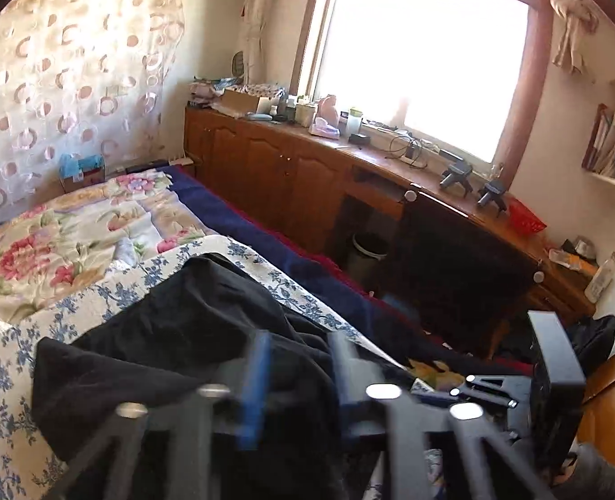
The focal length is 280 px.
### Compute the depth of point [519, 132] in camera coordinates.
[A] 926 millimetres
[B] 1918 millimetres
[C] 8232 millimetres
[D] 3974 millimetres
A

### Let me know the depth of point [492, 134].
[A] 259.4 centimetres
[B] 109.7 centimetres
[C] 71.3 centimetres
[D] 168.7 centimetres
B

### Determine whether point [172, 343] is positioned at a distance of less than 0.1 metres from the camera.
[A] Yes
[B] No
B

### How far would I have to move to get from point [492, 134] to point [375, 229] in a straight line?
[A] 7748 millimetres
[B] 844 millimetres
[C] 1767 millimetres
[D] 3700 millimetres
B

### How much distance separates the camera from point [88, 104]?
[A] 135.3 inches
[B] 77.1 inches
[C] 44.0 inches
C

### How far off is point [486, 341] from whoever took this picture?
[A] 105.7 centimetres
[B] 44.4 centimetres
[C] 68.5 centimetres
C

